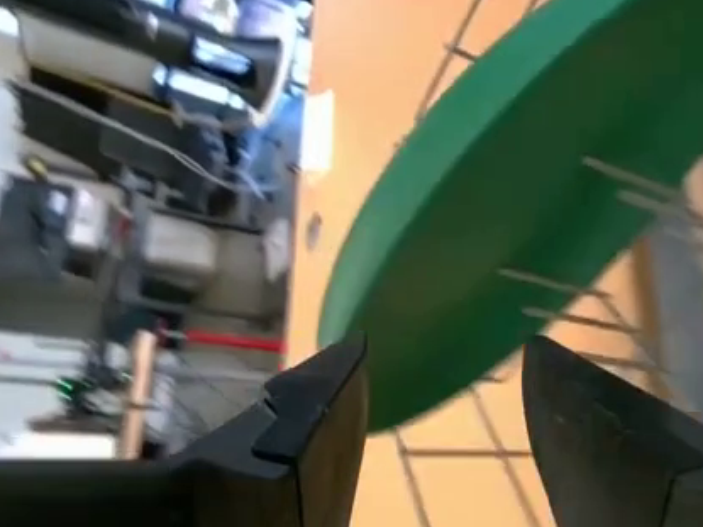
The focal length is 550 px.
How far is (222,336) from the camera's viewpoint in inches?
114.69

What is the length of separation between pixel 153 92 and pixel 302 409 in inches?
159.88

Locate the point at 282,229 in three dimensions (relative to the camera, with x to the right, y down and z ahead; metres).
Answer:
(-0.403, -0.198, 3.283)

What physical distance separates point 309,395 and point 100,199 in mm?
3022

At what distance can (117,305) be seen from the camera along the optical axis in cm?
286.7

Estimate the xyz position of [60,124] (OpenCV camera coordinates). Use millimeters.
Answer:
(-1956, -934, 3838)

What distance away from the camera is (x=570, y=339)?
1.378 ft

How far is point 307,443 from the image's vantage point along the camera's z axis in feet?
0.217

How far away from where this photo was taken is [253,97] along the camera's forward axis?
1832 mm

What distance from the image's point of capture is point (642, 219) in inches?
11.28

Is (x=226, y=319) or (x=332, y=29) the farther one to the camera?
(x=226, y=319)

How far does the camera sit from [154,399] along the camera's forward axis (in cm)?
268.0

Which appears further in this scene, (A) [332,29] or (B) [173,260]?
(B) [173,260]

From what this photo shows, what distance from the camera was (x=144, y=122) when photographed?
369.3 cm

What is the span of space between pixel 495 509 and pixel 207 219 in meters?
3.265

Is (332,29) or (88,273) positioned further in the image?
(88,273)

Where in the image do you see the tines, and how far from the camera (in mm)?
(641, 185), 272 mm

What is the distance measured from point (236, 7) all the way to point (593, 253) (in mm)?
2103
